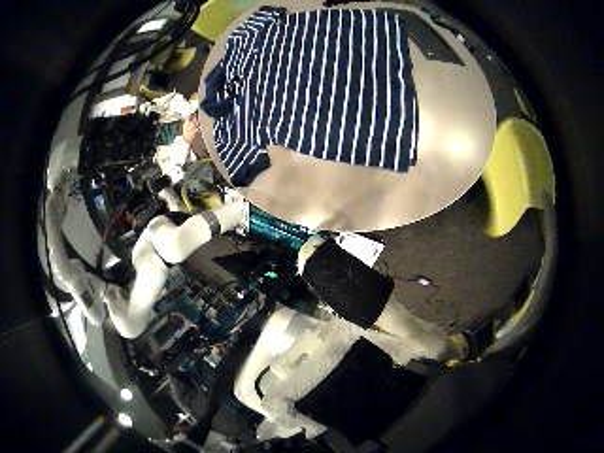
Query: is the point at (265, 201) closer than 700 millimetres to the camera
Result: yep
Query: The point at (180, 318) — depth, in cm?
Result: 262.3 centimetres
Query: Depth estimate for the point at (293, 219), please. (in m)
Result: 0.383 metres
